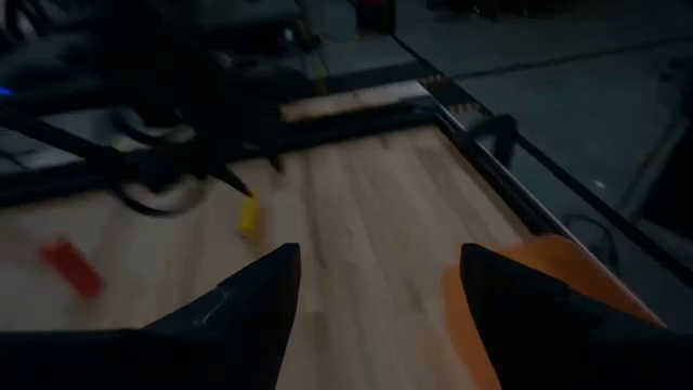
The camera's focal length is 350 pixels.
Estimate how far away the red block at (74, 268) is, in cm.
37.4
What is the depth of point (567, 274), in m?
0.313
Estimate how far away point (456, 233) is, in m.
0.409
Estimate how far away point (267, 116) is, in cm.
34.8
